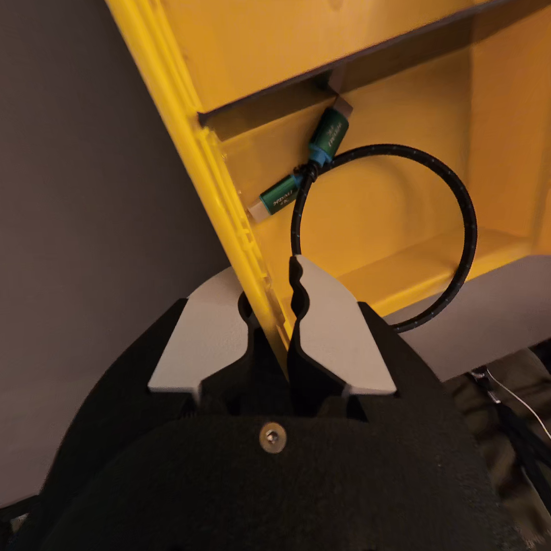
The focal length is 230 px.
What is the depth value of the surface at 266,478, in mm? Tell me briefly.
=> Maybe 44 millimeters.
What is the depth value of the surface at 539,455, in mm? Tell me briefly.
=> Maybe 267 millimeters.
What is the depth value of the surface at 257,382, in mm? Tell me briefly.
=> Maybe 223 millimeters.
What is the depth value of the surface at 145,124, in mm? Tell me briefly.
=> Maybe 141 millimeters.
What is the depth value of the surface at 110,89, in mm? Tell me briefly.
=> Maybe 132 millimeters.
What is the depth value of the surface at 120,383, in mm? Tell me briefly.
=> Maybe 63 millimeters.
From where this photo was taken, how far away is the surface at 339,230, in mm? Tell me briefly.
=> About 192 millimeters.
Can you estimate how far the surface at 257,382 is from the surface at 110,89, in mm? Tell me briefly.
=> It comes to 241 millimeters.
